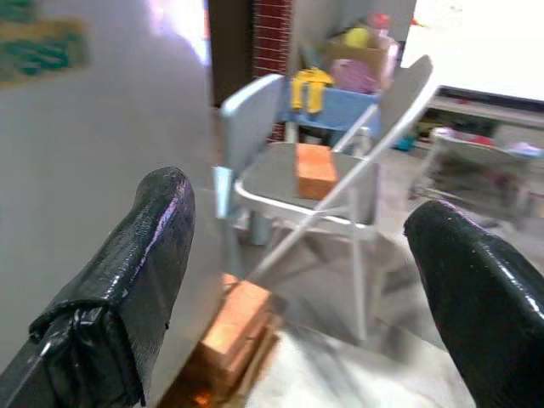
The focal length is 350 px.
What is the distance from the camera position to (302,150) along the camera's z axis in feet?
3.060

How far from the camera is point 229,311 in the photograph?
0.800 metres

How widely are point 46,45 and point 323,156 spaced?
2.299 ft

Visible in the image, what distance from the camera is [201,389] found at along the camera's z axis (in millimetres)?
810

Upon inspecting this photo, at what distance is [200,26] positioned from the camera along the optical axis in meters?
0.502

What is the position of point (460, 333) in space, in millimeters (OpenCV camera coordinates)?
(42, 30, 77)

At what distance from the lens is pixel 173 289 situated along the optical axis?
0.078 meters

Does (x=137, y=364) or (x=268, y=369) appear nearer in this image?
(x=137, y=364)

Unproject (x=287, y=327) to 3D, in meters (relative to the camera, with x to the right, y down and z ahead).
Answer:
(0.044, 0.366, 0.974)

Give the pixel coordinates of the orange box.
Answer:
[315, 171]

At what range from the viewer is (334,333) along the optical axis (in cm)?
96.3

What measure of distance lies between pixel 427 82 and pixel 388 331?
68.3cm

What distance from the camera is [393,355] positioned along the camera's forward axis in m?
0.918

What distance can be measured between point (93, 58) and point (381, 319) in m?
0.975

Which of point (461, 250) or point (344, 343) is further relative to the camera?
point (344, 343)

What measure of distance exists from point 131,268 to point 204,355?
0.771m

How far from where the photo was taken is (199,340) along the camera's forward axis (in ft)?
2.406

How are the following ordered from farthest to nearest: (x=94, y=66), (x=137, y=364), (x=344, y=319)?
(x=344, y=319)
(x=94, y=66)
(x=137, y=364)
